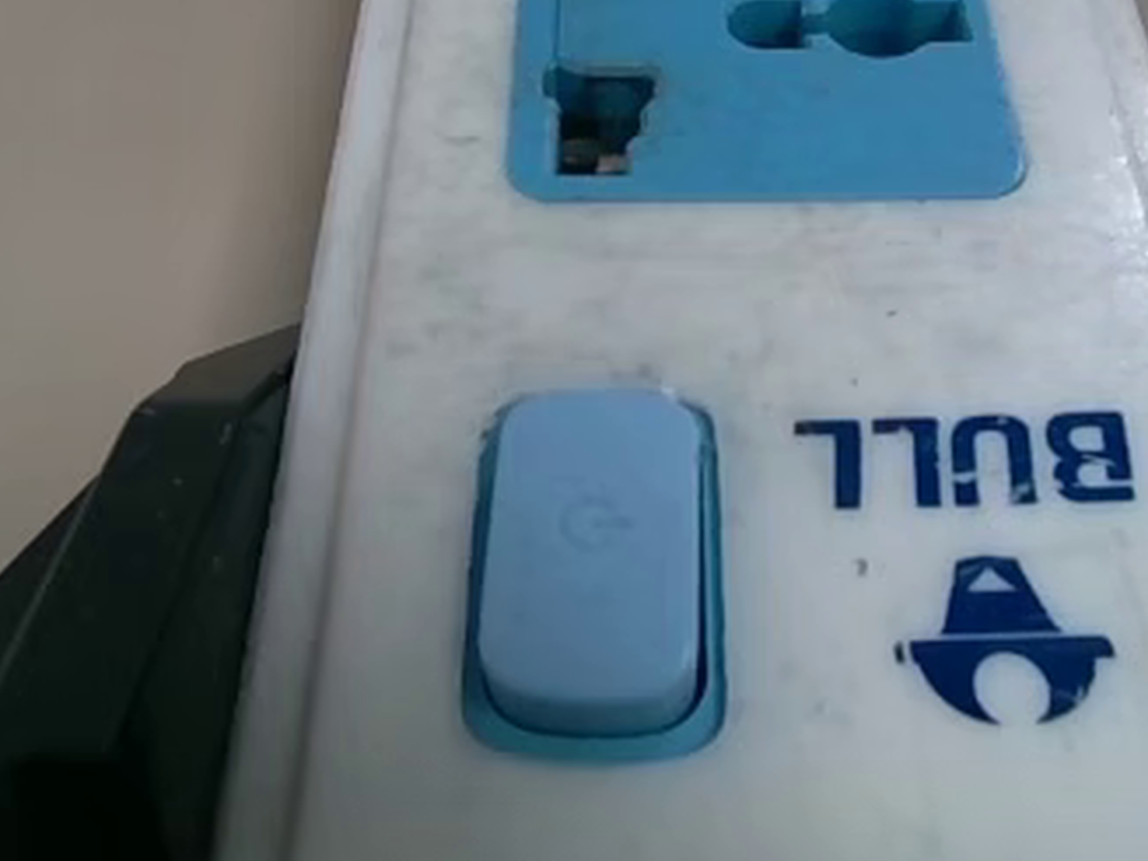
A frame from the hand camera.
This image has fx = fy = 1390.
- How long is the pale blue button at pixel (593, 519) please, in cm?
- 1.7 centimeters.
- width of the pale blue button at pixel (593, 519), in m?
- 0.011 meters.
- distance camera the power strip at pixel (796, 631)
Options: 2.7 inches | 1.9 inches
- 2.7 inches
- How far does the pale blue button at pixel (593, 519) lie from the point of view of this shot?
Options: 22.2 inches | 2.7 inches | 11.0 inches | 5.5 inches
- 2.7 inches
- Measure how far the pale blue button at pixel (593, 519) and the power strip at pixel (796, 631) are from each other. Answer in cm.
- 1.1 centimeters.
